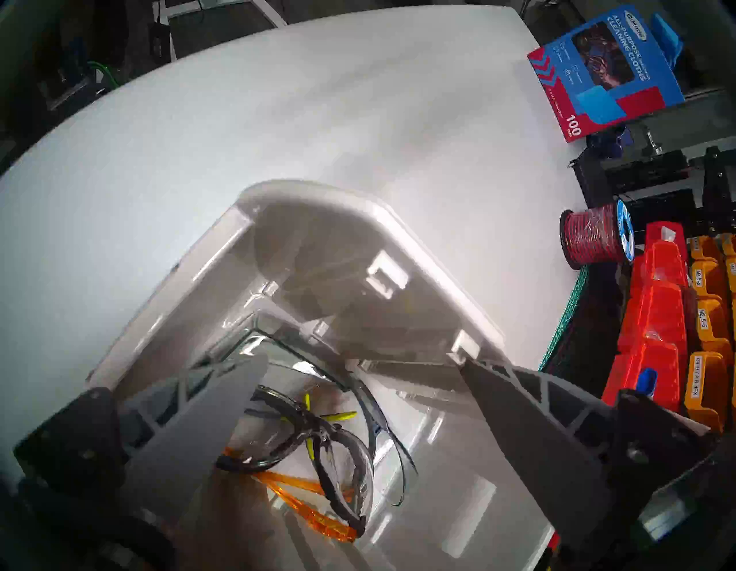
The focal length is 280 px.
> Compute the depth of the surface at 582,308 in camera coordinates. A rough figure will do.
41 cm
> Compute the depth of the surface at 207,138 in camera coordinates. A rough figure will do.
17 cm
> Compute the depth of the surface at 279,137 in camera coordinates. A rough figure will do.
20 cm
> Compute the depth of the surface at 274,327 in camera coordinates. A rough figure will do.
18 cm
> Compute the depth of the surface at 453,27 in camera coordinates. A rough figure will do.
32 cm
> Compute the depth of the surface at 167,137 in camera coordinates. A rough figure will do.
16 cm
